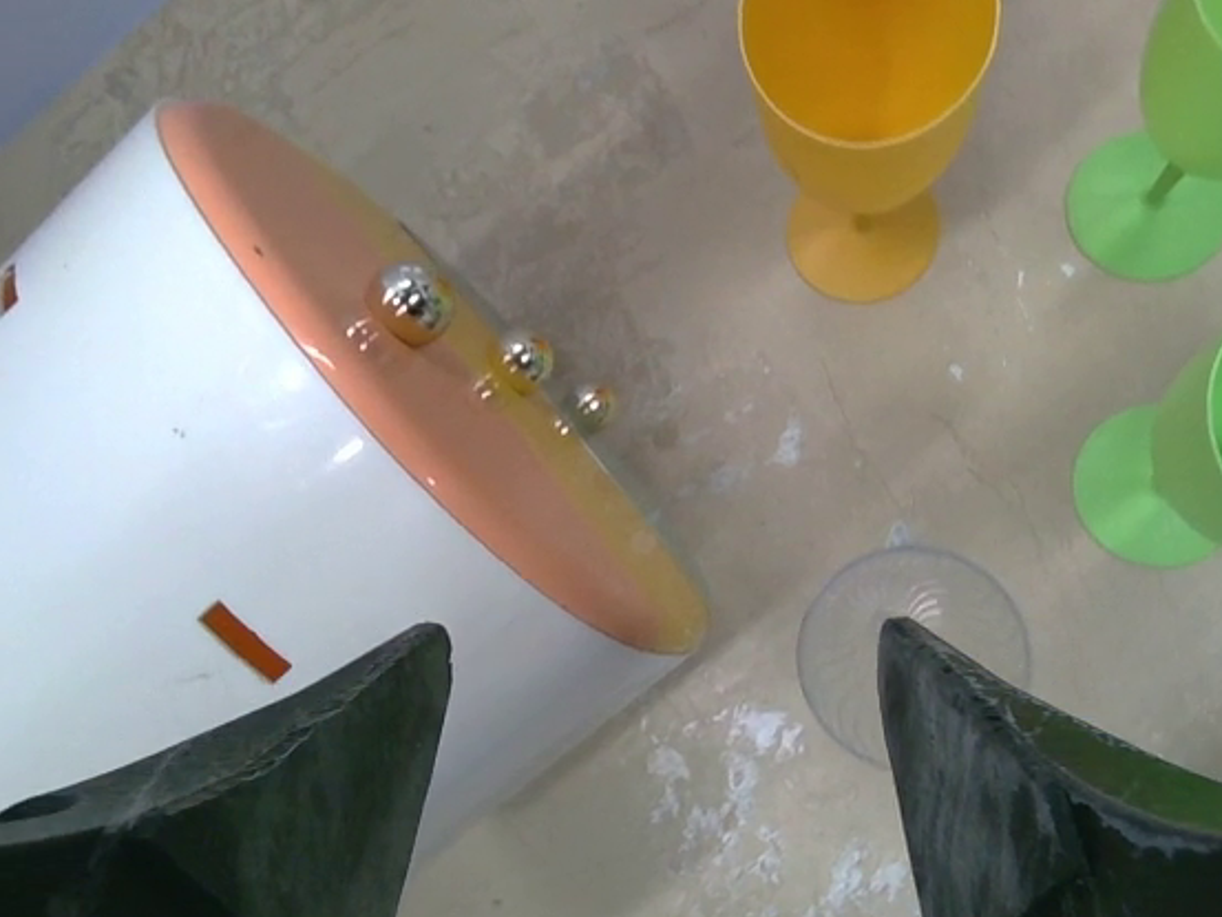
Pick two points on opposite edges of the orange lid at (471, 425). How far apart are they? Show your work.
True size ≈ 19.6 cm
Opposite edges: (204, 104), (660, 651)
Size in the image = √((660 - 204)² + (651 - 104)²) = 712 px
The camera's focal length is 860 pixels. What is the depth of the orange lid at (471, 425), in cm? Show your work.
Depth = focal length · true size / size in the image = 860 · 19.6 / 712 = 23.7 cm
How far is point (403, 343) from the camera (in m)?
0.225
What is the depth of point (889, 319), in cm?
42.1
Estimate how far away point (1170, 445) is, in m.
0.273
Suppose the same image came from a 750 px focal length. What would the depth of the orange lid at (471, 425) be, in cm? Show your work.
Depth = focal length · true size / size in the image = 750 · 19.6 / 712 = 20.6 cm
